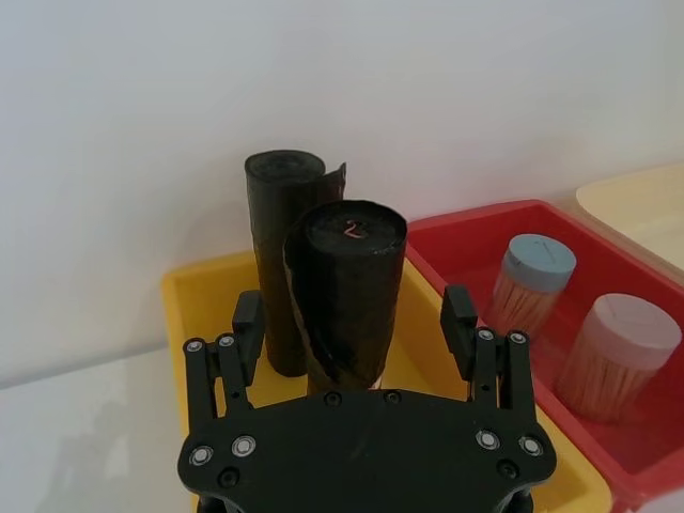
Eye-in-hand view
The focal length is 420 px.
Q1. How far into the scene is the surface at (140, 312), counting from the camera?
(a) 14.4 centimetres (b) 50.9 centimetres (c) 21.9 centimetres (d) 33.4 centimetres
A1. d

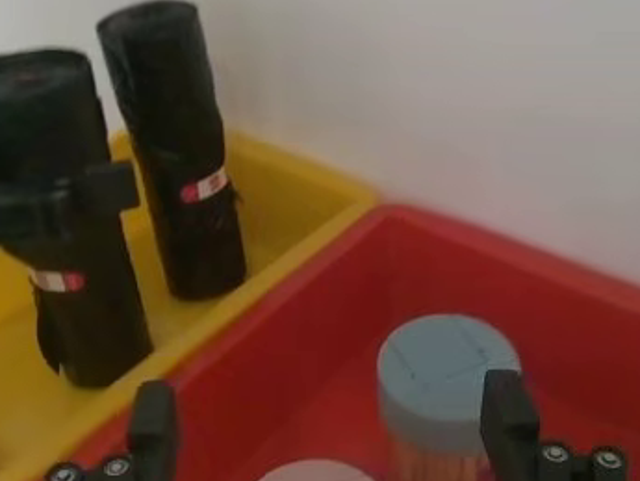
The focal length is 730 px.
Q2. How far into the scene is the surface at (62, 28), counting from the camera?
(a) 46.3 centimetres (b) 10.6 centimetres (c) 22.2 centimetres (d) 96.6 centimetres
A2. a

